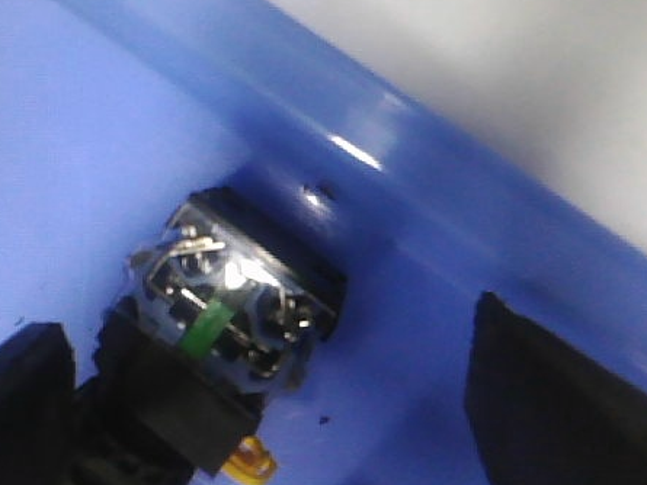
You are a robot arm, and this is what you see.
- Find out if the surface at (92,86) is farther than 8.8 cm from the camera
(Y/N)
- Y
- Give me the depth of the surface at (300,148).
- 13.6 cm
- I want to know how far the surface at (165,385) is from the surface at (144,327).
- 1.1 cm
- Quick one: the surface at (3,164) nearer the lens than the surface at (166,317)? (Y/N)
- N
- Give me the depth of the surface at (144,327).
- 12.5 cm
